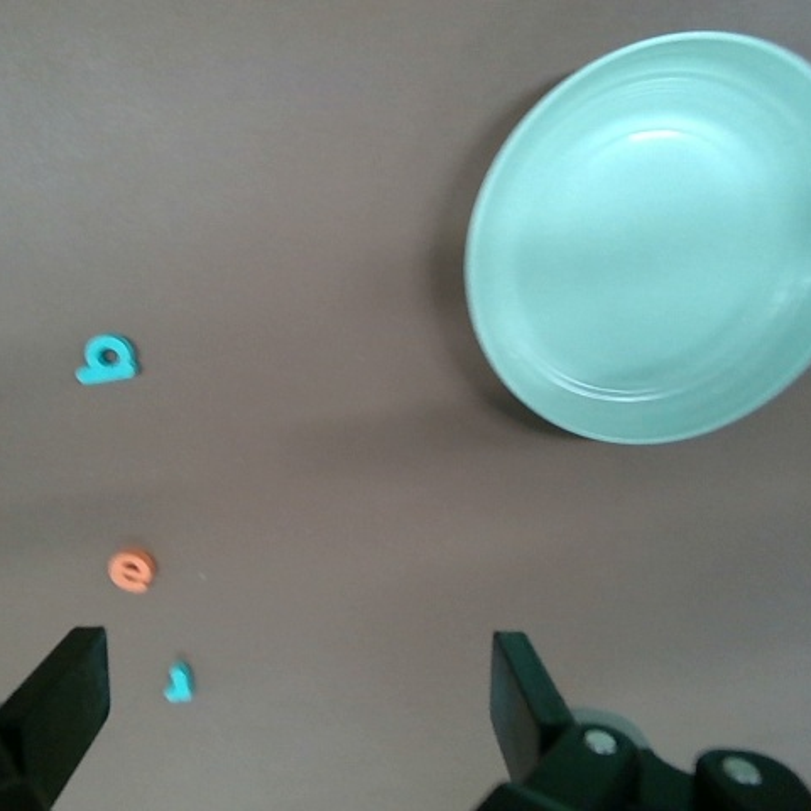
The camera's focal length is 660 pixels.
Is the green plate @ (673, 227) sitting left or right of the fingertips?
Right, as far as I can tell.
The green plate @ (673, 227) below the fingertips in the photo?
No.
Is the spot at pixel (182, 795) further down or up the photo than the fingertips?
The spot at pixel (182, 795) is further down in the photo.
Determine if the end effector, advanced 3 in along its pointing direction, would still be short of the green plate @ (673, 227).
yes
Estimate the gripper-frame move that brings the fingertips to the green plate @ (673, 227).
You'd move 7.1 in to the right, 5.2 in up and 7.4 in forward.
